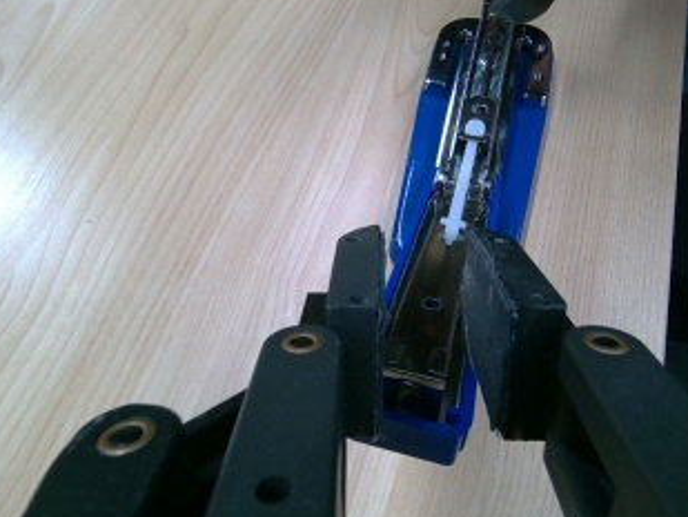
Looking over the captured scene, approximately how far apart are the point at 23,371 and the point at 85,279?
4.1cm

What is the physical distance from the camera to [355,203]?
0.21 meters

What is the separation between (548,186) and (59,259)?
213 mm

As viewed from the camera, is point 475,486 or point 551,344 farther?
point 475,486

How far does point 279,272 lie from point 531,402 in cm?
13.6

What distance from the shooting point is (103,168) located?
0.771 ft

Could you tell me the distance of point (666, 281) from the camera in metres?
0.18

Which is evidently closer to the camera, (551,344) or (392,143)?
(551,344)

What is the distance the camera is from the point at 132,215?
221 mm

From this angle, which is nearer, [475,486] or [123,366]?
[475,486]

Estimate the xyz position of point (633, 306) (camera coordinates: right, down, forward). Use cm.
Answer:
(10.9, 1.8, 17.5)

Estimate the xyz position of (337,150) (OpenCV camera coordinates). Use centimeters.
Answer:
(-0.3, -5.0, 22.4)

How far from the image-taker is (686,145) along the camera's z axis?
0.27 metres

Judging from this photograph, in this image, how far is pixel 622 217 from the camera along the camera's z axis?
192mm

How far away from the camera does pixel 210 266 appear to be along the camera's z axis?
0.669ft

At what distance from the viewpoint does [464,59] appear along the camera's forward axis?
21.0 cm

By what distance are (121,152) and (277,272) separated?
4.13 inches

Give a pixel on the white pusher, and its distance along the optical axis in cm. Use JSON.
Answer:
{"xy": [464, 174], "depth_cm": 16.5}
